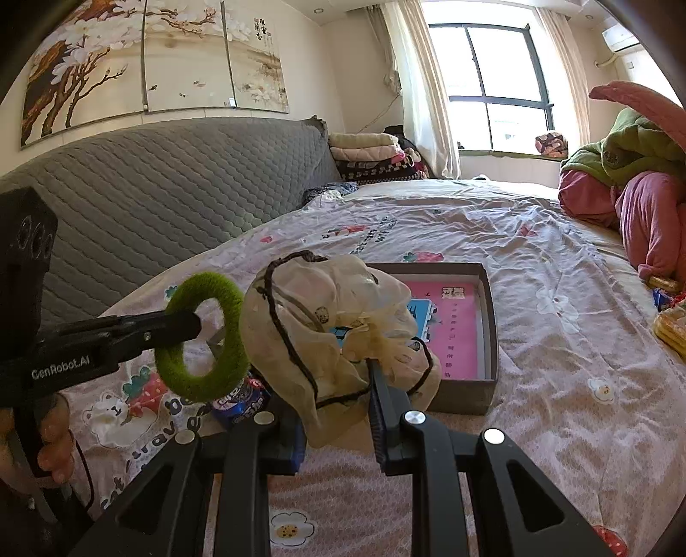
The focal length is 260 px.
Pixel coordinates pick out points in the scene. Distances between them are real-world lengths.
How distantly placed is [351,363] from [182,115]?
4.707ft

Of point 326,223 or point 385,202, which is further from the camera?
point 385,202

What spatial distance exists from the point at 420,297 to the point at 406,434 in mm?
284

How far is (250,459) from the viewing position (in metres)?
0.060

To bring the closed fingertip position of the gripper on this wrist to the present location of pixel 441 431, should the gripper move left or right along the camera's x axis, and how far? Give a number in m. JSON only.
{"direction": "right", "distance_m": 0.030}

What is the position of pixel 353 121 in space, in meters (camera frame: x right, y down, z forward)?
(0.135, -1.928, 2.377)

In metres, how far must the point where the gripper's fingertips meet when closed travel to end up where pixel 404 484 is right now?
0.091

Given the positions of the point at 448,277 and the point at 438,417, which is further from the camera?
the point at 448,277

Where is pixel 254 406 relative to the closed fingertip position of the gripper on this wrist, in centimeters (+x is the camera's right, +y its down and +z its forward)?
(-7.4, 5.4, 7.4)

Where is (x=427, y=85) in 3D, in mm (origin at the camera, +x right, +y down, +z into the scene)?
(851, -2114, 1836)

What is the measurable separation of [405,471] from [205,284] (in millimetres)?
142

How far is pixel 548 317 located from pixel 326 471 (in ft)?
0.929

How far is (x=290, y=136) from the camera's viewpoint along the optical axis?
134.1 cm

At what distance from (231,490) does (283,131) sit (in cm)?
164.7

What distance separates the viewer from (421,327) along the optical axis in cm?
28.3

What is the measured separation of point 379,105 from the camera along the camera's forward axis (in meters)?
2.196

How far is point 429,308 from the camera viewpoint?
31.2 cm

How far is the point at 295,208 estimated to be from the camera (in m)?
1.339

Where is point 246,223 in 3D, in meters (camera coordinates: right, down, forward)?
(-0.400, -0.325, 1.042)

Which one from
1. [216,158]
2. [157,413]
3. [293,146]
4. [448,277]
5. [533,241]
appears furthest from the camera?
[293,146]

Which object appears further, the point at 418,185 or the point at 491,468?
the point at 418,185

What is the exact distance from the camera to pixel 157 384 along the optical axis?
25.2cm

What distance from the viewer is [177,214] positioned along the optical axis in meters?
0.748

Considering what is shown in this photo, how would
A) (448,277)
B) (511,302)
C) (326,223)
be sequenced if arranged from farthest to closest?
1. (326,223)
2. (448,277)
3. (511,302)

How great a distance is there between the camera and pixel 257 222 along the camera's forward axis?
1.102m

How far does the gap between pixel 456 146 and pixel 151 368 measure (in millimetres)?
2833

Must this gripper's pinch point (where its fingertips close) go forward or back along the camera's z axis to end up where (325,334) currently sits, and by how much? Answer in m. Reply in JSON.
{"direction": "back", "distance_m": 0.037}
